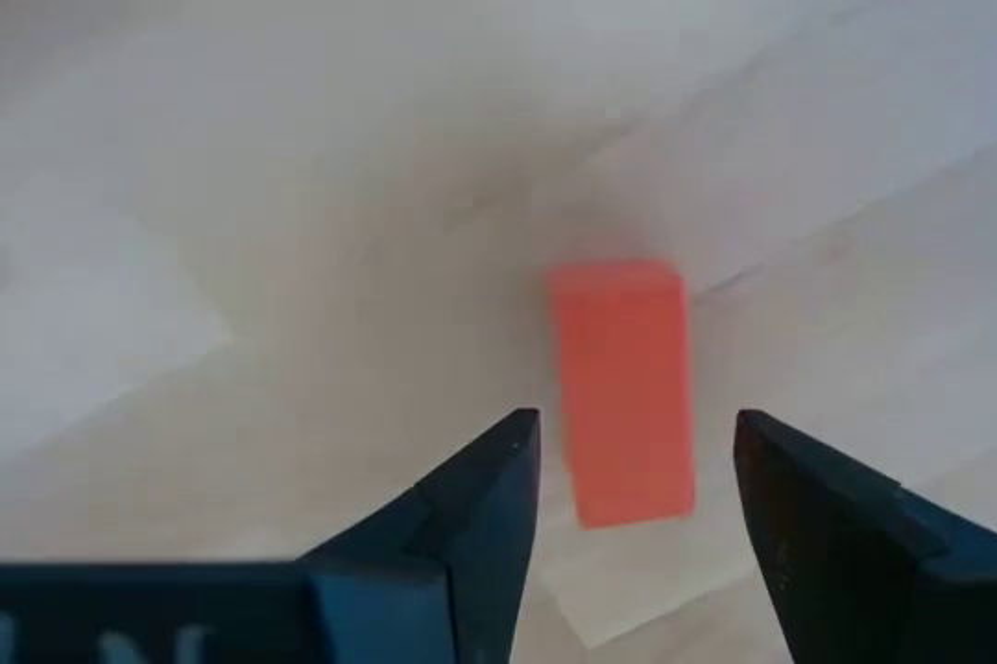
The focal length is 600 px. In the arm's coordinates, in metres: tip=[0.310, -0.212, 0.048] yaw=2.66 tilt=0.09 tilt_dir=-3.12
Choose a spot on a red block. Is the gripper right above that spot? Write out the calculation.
Red block: at (623, 388)
Spot straight below the gripper: (626, 376)
Gap right in the picture ≈ -0.001 m
Gap up in the picture ≈ -0.003 m
Picture right, in the arm's axes = (cos(yaw), sin(yaw)) = (cos(2.66), sin(2.66)) = (-0.886, 0.463)
Picture up, in the arm's axes = (-sin(yaw), cos(yaw)) = (-0.463, -0.886)
Move = gap right · picture right + gap up · picture up = -0.001 · (-0.886, 0.463) + (-0.003) · (-0.463, -0.886) = (0.002, 0.002) m
Target = tip + move = (0.310, -0.212) + (0.002, 0.002) = (0.312, -0.210) m
Distance to move = √(0.002² + 0.002²) = 0.003 m
Lined up (within 0.02 m)? 0.003 < 0.02, so yes
